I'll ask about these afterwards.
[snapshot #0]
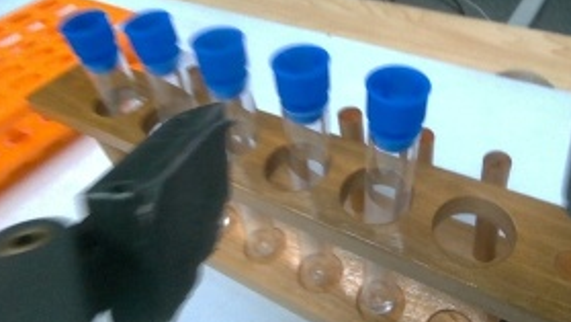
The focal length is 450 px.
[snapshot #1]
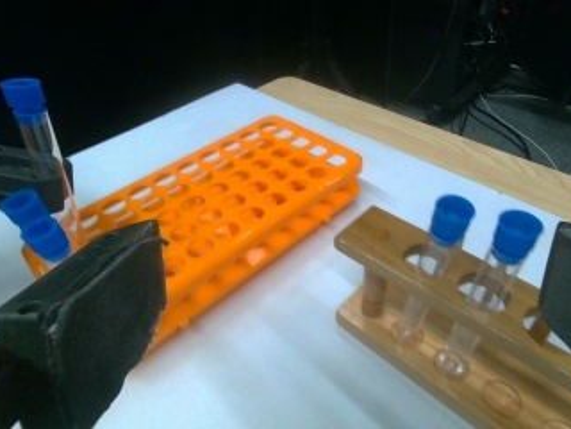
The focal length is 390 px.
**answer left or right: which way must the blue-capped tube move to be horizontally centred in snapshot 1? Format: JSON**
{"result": "left"}

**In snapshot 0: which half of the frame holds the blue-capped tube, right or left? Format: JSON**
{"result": "left"}

